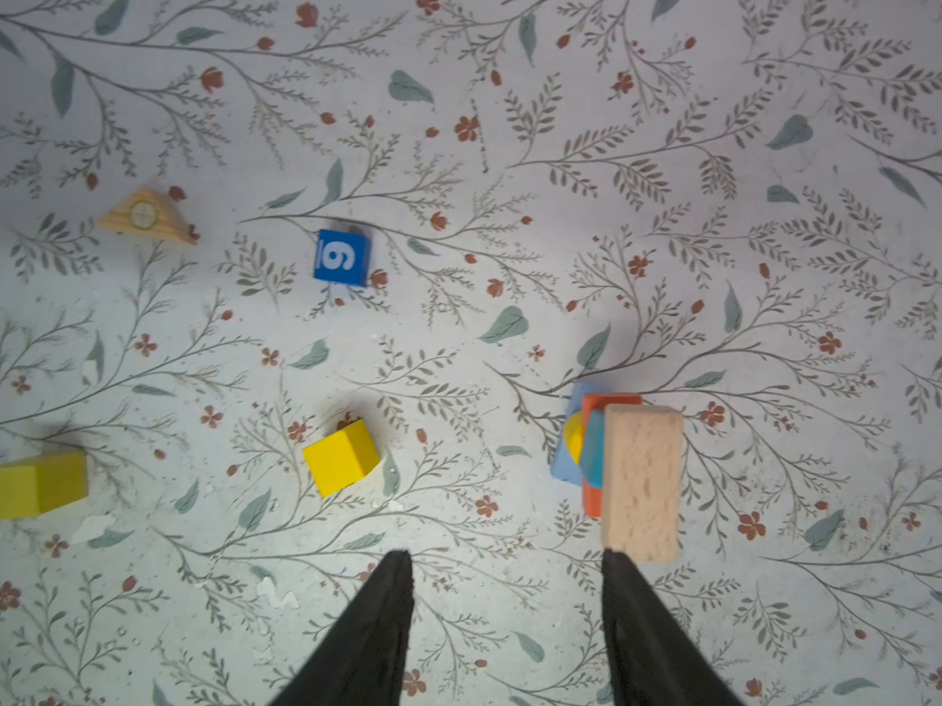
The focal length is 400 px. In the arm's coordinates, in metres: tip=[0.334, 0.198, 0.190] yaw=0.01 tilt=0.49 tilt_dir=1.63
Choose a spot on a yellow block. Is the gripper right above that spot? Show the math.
Yellow block: at (572, 433)
Spot straight below the gripper: (509, 434)
Offset right in the image: about 0.038 m
Offset up in the image: about 0.006 m
Image right, in the arm's axes = (cos(yaw), sin(yaw)) = (cos(0.01), sin(0.01)) = (1.000, 0.010)
Image up, in the arm's axes = (-sin(yaw), cos(yaw)) = (-0.010, 1.000)
Move = offset right * image right + offset up * image up = 0.038 * (1.000, 0.010) + 0.006 * (-0.010, 1.000) = (0.038, 0.006) m
New position = tip + move = (0.334, 0.198) + (0.038, 0.006) = (0.372, 0.204) m
Length of the move = sqrt(0.038^2 + 0.006^2) = 0.038 m
Lined up (within 0.02 m)? 0.038 >= 0.02, so no
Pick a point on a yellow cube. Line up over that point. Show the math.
Yellow cube: at (341, 457)
Spot straight below the gripper: (509, 434)
Offset right in the image: about -0.100 m
Offset up in the image: about -0.007 m
Image right, in the arm's axes = (cos(yaw), sin(yaw)) = (cos(0.01), sin(0.01)) = (1.000, 0.010)
Image up, in the arm's axes = (-sin(yaw), cos(yaw)) = (-0.010, 1.000)
Move = offset right * image right + offset up * image up = -0.100 * (1.000, 0.010) + (-0.007) * (-0.010, 1.000) = (-0.100, -0.008) m
New position = tip + move = (0.334, 0.198) + (-0.100, -0.008) = (0.234, 0.190) m
Length of the move = sqrt((-0.100)^2 + (-0.008)^2) = 0.100 m
Lined up already (within 0.02 m)? 0.100 >= 0.02, so no
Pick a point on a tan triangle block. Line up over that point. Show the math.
Tan triangle block: at (147, 214)
Spot straight below the gripper: (509, 434)
Offset right in the image: about -0.229 m
Offset up in the image: about 0.134 m
Image right, in the arm's axes = (cos(yaw), sin(yaw)) = (cos(0.01), sin(0.01)) = (1.000, 0.010)
Image up, in the arm's axes = (-sin(yaw), cos(yaw)) = (-0.010, 1.000)
Move = offset right * image right + offset up * image up = -0.229 * (1.000, 0.010) + 0.134 * (-0.010, 1.000) = (-0.230, 0.132) m
New position = tip + move = (0.334, 0.198) + (-0.230, 0.132) = (0.104, 0.330) m
Length of the move = sqrt((-0.230)^2 + 0.132^2) = 0.265 m
Lined up already (within 0.02 m)? 0.265 >= 0.02, so no
